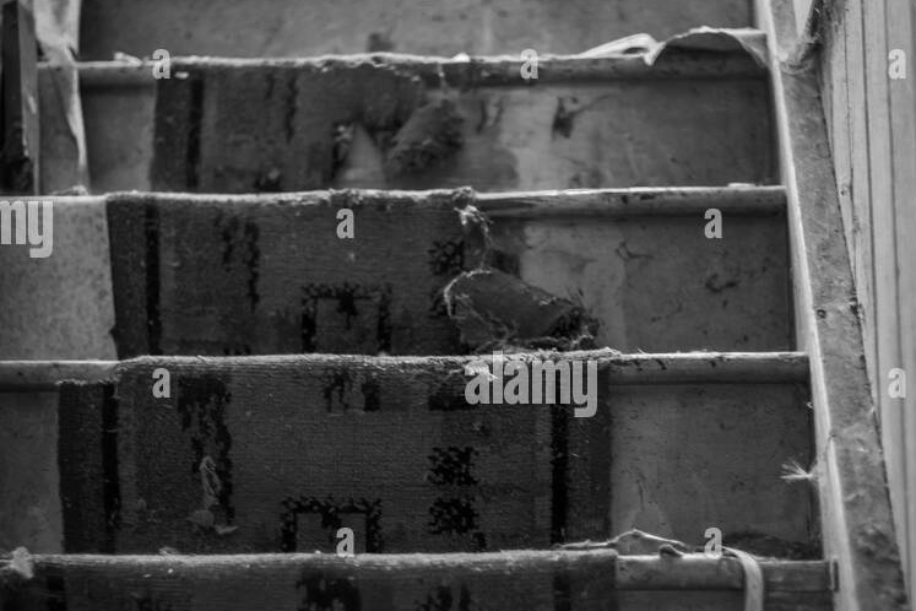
**What is the distance between the camera and the dusty step at <419, 123>?**
Around 9.2 ft

**Tell me the distance between the stair tread at <453, 563> and the point at <9, 515>.**
Around 1.5 ft

**Need depth of the stair tread at <453, 563> from the camera.**
Around 7.5 ft

**Tell me the distance from the viewpoint to the point at <498, 416>.**
Around 7.9 ft

**Now find how far the point at <548, 7> is from the dusty step at <419, 123>.**
Around 1.1 ft

**Check which of the point at <9, 515> and the point at <460, 122> is farther from the camera.**
The point at <460, 122>

**Tell me the distance from the viewpoint to the point at <548, 7>.**
Around 10.0 ft

